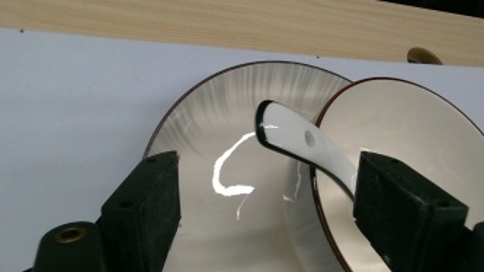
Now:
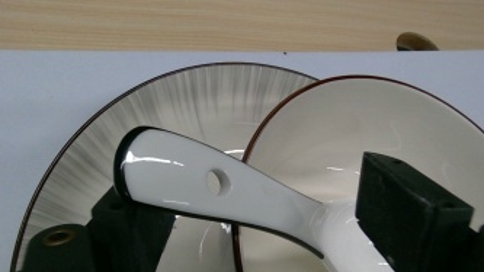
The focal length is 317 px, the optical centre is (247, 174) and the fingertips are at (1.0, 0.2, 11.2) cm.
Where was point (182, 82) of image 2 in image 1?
[247, 74]
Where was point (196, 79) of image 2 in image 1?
[257, 73]
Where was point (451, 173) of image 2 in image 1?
[446, 160]
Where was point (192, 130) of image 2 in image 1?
[249, 114]
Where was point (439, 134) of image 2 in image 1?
[444, 127]
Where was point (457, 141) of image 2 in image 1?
[456, 134]
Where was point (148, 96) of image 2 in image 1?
[222, 84]
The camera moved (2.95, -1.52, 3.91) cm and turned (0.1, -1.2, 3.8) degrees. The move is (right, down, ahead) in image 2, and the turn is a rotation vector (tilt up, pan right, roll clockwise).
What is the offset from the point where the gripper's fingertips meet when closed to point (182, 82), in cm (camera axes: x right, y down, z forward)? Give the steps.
Same point in image 1: (247, 74)
Lens distortion: small
Without the rotation = (247, 74) rotated by (-0.1, 1.2, -3.8) degrees = (247, 75)
Shift in x = 247 - 182 = 65 px
Pixels from centre = 247 - 247 = 0 px
Depth = (focal length × move right - pixels from centre × move ahead) / shift = (317 × 2.95 - 0 × 3.91) / 65 = (935.15 - 0) / 65 = 935.15 / 65 = 14.4 cm
Right of the camera = (x - centre x) × depth / focal length = (182 - 247) × 14.4 / 317 = -3.0 cm
Down from the camera = (y - centre y) × depth / focal length = (82 - 174) × 14.4 / 317 = -4.2 cm
Offset = (right, down, depth) - fingertips = (-3.0, -4.2, 14.4) - (1.0, 0.2, 11.2) = (-4.0, -4.4, 3.2) cm
Between the fingers? no
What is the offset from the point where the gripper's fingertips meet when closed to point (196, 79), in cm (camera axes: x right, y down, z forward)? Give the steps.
Same point in image 1: (257, 73)
Lens distortion: small
Without the rotation = (257, 73) rotated by (-0.1, 1.2, -3.8) degrees = (257, 73)
Shift in x = 257 - 196 = 61 px
Pixels from centre = 257 - 247 = 10 px
Depth = (focal length × move right - pixels from centre × move ahead) / shift = (317 × 2.95 - 10 × 3.91) / 61 = (935.15 - 39.1) / 61 = 896.05 / 61 = 14.7 cm
Right of the camera = (x - centre x) × depth / focal length = (196 - 247) × 14.7 / 317 = -2.4 cm
Down from the camera = (y - centre y) × depth / focal length = (79 - 174) × 14.7 / 317 = -4.4 cm
Offset = (right, down, depth) - fingertips = (-2.4, -4.4, 14.7) - (1.0, 0.2, 11.2) = (-3.4, -4.6, 3.5) cm
Between the fingers? no
